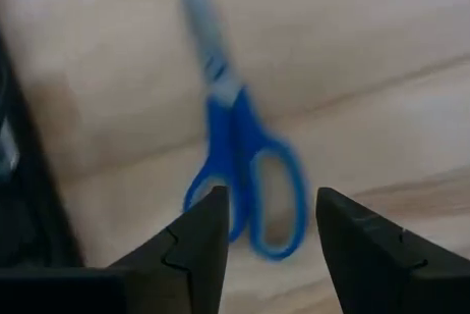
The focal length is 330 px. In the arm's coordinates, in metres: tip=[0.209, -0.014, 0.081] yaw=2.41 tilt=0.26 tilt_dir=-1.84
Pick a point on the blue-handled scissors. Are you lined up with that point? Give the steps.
Blue-handled scissors: at (240, 151)
Where the gripper would land: (279, 158)
Offset right in the picture ≈ -0.022 m
Offset up in the picture ≈ 0.005 m
Picture right, in the arm's axes = (cos(yaw), sin(yaw)) = (cos(2.41), sin(2.41)) = (-0.744, 0.668)
Picture up, in the arm's axes = (-sin(yaw), cos(yaw)) = (-0.668, -0.744)
Move = offset right × picture right + offset up × picture up = -0.022 × (-0.744, 0.668) + 0.005 × (-0.668, -0.744) = (0.013, -0.018) m
New position = tip + move = (0.209, -0.014) + (0.013, -0.018) = (0.222, -0.032) m
Distance to move = √(0.013² + (-0.018)²) = 0.022 m
Lined up (within 0.02 m)? 0.022 ≥ 0.02, so no
